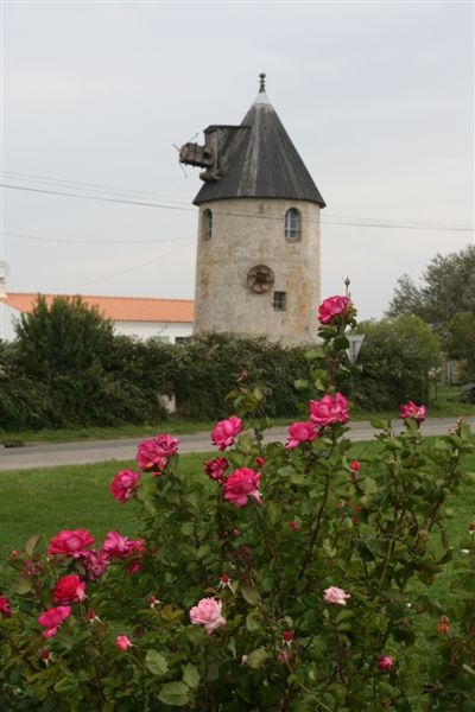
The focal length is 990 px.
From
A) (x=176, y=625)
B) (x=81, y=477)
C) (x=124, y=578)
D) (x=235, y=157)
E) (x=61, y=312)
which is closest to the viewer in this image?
(x=176, y=625)

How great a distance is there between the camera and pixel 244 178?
128 ft

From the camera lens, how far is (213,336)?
31.7m

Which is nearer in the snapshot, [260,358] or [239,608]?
[239,608]

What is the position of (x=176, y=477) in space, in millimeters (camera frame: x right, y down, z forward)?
(-217, 431, 3496)

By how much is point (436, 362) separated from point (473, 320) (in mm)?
11043

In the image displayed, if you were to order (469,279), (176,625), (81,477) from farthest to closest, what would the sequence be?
(469,279)
(81,477)
(176,625)

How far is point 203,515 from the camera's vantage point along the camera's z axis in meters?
3.55

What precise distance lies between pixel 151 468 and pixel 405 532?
37.2 inches

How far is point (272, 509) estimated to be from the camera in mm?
3303

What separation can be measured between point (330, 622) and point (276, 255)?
36.1m

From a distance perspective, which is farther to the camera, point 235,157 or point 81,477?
point 235,157

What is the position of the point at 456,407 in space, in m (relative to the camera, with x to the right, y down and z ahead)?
(7.92, 1.87, 35.69)

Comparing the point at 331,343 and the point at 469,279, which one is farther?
the point at 469,279

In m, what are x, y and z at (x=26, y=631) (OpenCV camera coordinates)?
(-0.73, 0.96, 3.43)

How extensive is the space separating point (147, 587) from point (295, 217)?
36.4 metres

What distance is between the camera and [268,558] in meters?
3.44

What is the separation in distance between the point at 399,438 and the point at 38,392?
958 inches

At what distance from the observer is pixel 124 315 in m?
68.7

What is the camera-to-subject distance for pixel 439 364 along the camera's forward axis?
38.3 m

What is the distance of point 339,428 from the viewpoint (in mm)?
3430

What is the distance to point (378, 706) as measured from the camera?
11.0 ft

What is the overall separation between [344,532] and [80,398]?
24776 mm
